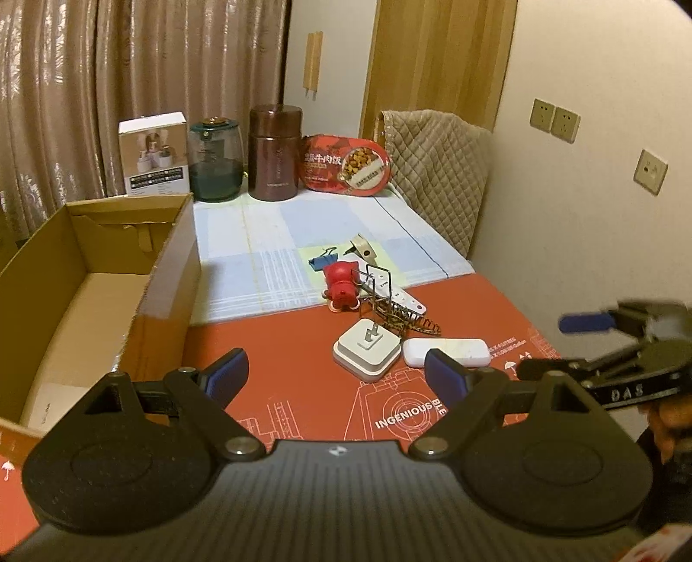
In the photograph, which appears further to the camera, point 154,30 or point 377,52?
point 154,30

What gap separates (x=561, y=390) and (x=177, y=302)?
33.9 centimetres

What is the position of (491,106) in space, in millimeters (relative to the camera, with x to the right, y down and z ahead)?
(507, -549, 867)

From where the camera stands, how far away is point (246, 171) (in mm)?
719

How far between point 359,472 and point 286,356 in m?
0.318

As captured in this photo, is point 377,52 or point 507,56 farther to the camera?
point 507,56

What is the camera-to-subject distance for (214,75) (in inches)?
45.65

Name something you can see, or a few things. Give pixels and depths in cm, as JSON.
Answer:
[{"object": "white carton", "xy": [155, 151], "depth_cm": 49.9}, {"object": "green jar", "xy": [215, 160], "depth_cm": 58.2}, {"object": "white plug adapter", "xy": [366, 349], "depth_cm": 34.1}, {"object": "open cardboard box", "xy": [87, 277], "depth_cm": 39.9}, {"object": "quilted chair", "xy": [437, 173], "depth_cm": 85.6}, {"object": "red food tray", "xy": [346, 164], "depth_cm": 68.7}]

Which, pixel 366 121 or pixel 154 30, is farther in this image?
pixel 154 30

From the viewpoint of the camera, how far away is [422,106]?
783 millimetres

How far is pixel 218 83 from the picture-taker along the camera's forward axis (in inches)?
46.53

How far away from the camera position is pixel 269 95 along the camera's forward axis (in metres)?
1.334

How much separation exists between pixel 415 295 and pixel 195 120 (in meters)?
1.325

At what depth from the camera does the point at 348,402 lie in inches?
12.50

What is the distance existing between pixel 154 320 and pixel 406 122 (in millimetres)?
735

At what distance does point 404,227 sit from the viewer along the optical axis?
0.629m

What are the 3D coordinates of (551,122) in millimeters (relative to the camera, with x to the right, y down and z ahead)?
(630, -445, 717)

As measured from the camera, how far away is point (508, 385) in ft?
0.271
